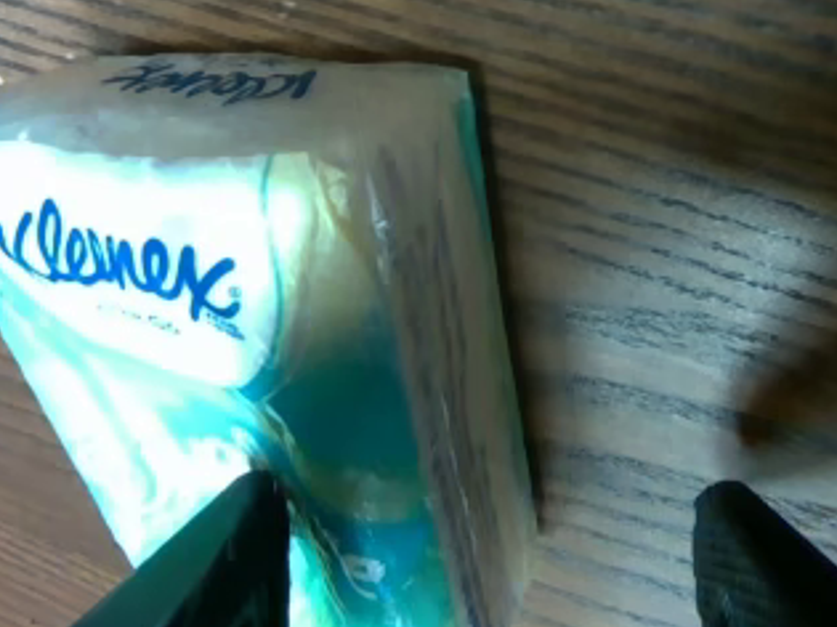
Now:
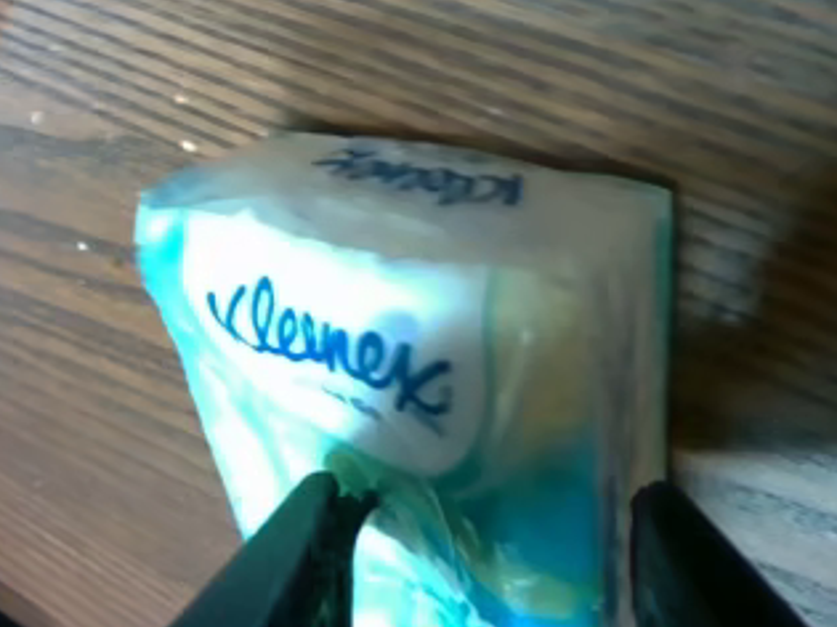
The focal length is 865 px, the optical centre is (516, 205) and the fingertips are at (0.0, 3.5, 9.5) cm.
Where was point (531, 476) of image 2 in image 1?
[332, 368]
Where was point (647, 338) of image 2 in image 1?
[462, 227]
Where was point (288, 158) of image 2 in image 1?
[79, 78]
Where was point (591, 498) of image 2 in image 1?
[398, 384]
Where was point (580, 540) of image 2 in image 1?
[396, 432]
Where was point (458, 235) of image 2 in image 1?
[238, 130]
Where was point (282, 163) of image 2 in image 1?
[72, 83]
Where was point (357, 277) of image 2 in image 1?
[137, 186]
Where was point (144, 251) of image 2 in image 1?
out of view
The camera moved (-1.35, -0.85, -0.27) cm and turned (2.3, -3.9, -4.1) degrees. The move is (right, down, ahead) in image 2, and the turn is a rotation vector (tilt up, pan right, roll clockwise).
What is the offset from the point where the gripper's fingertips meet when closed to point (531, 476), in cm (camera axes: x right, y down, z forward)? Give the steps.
Match in image 1: (332, 368)
Lens distortion: small
Without the rotation = (332, 368) rotated by (-2.3, 3.9, 4.1) degrees = (379, 390)
Disparity in x = 379 - 531 = -152 px
Pixels from centre = 379 - 516 = -137 px
Depth = (focal length · move right - pixels from centre · move ahead) / disparity = (865 · (-1.35) - (-137) · (-0.27)) / (-152) = (-1167.75 - 36.99) / (-152) = -1204.74 / (-152) = 7.9 cm
Right of the camera = (x - centre x) · depth / focal length = (531 - 516) · 7.9 / 865 = 0.1 cm
Down from the camera = (y - centre y) · depth / focal length = (476 - 205) · 7.9 / 865 = 2.5 cm
Offset = (right, down, depth) - fingertips = (0.1, 2.5, 7.9) - (0.0, 3.5, 9.5) = (0.1, -1.0, -1.6) cm
Would the fingertips close on that exact spot? maybe
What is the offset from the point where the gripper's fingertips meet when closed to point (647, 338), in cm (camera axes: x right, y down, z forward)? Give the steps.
Match in image 1: (462, 227)
Lens distortion: small
Without the rotation = (462, 227) rotated by (-2.3, 3.9, 4.1) degrees = (518, 260)
Disparity in x = 518 - 647 = -129 px
Pixels from centre = 518 - 516 = 2 px
Depth = (focal length · move right - pixels from centre · move ahead) / disparity = (865 · (-1.35) - 2 · (-0.27)) / (-129) = (-1167.75 - (-0.54)) / (-129) = -1167.21 / (-129) = 9.0 cm
Right of the camera = (x - centre x) · depth / focal length = (647 - 516) · 9.0 / 865 = 1.4 cm
Down from the camera = (y - centre y) · depth / focal length = (338 - 205) · 9.0 / 865 = 1.4 cm
Offset = (right, down, depth) - fingertips = (1.4, 1.4, 9.0) - (0.0, 3.5, 9.5) = (1.4, -2.1, -0.5) cm
Would the fingertips close on that exact spot? no
